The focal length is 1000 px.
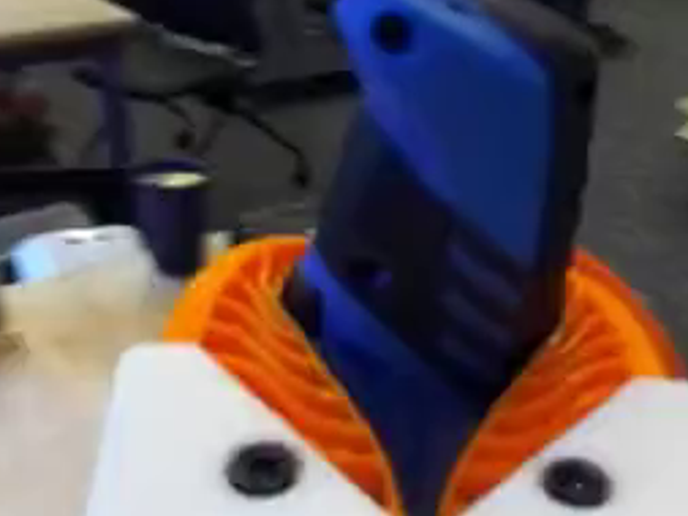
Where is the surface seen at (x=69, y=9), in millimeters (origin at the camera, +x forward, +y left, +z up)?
(2363, 647, 591)

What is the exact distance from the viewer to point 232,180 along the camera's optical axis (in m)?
3.364

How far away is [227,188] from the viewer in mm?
3297

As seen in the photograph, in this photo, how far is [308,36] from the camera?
459.2cm

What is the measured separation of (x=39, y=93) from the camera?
10.470 feet

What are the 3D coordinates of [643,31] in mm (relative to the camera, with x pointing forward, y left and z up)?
(5383, -1663, 1264)

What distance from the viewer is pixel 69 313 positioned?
0.935 meters

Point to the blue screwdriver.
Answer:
(447, 240)

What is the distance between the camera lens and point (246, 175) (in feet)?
11.211

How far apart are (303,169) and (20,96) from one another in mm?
953

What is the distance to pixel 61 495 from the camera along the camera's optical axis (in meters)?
0.719

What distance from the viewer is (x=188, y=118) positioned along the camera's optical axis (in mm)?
3641
